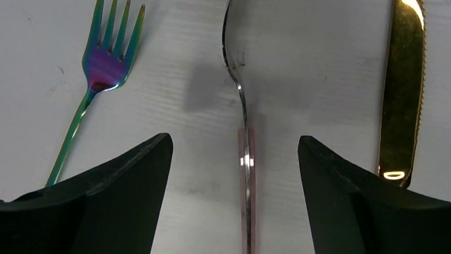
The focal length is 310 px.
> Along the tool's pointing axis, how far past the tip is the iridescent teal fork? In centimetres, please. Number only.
3.1
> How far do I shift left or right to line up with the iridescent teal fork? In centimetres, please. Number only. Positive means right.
-6.4
